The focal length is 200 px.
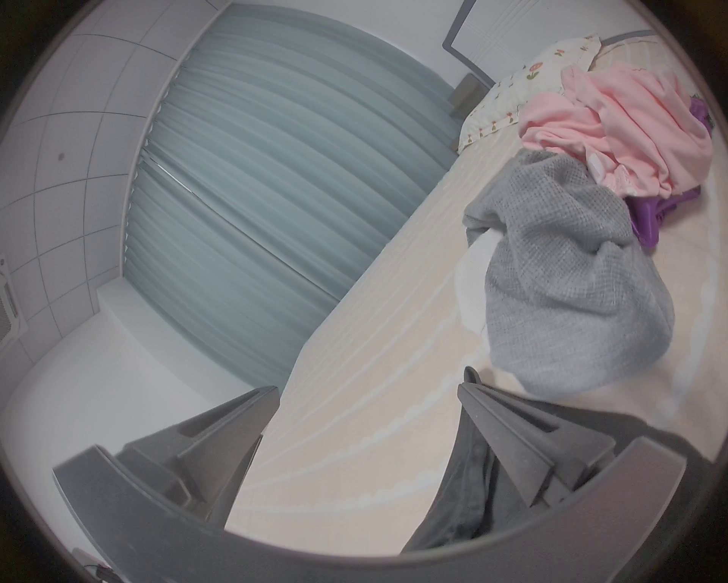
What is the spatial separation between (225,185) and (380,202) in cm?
111.4

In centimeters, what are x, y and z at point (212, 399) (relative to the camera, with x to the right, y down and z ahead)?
(-158.4, 113.7, 159.2)

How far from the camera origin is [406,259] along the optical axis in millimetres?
578

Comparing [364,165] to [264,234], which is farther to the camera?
[264,234]

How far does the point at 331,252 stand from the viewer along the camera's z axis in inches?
49.90

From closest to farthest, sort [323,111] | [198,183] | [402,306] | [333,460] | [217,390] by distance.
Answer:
[333,460], [402,306], [323,111], [198,183], [217,390]

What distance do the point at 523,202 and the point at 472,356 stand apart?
15.1 centimetres

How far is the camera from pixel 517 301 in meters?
0.124

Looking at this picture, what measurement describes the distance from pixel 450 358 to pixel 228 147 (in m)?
1.721

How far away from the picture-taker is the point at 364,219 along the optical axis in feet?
3.839

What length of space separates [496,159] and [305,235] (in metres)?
1.110

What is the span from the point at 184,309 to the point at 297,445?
81.77 inches

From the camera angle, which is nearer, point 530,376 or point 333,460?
point 530,376

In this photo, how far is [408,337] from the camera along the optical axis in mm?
311

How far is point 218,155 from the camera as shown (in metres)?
1.041

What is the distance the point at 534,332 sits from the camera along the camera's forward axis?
108 mm

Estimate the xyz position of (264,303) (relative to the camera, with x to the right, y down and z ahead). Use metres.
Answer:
(-0.787, 0.097, 1.466)

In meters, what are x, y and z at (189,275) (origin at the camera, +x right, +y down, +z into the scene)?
(-1.572, -0.147, 1.419)

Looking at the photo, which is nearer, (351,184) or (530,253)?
(530,253)

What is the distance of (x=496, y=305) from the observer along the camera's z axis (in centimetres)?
14.3

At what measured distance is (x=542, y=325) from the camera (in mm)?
104

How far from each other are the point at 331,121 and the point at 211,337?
2165 mm

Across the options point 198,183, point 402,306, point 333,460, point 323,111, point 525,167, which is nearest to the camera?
point 525,167
